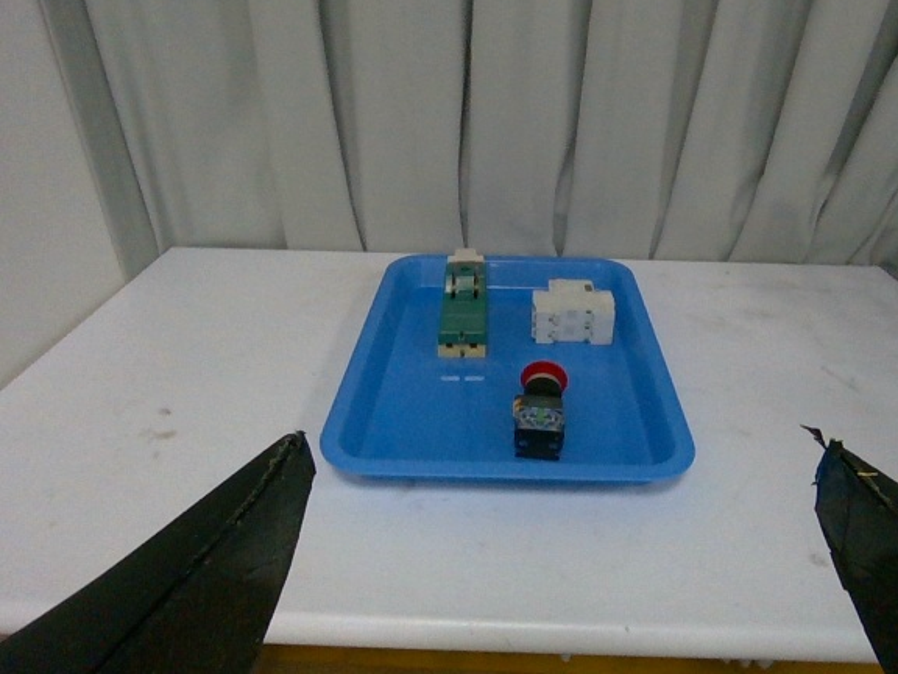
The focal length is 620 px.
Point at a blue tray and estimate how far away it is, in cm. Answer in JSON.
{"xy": [413, 415], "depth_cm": 50.3}
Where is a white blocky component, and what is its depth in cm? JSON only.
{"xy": [572, 311], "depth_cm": 57.8}
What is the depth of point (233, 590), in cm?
7.7
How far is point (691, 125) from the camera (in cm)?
66.1
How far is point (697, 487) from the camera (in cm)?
44.7
